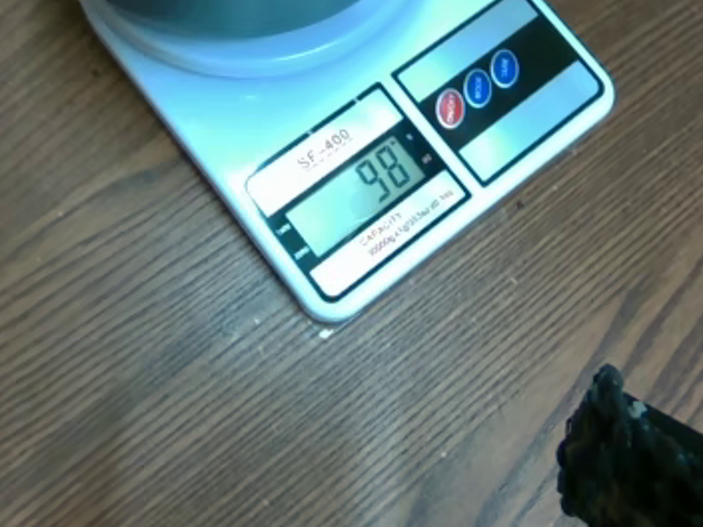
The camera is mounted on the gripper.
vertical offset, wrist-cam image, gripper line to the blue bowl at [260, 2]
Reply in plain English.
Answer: Seen from the wrist camera, the blue bowl sits off the gripper axis vertically, at 3.7 cm up.
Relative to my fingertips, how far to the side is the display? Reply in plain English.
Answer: Relative to the jaws, the side-to-side position of the display is 3.8 cm to the right.
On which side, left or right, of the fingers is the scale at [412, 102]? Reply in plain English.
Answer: Compared with the jaws, the scale is off to the right.
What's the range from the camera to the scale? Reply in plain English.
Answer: The estimated depth of the scale from the camera is 24.7 cm.
